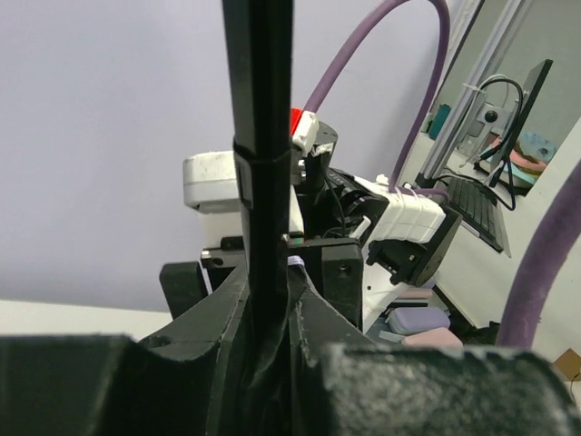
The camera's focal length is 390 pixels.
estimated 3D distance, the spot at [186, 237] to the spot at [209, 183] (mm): 626
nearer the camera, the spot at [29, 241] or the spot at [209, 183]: spot at [209, 183]
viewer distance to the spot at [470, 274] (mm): 2636
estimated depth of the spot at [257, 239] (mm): 88
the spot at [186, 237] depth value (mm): 794
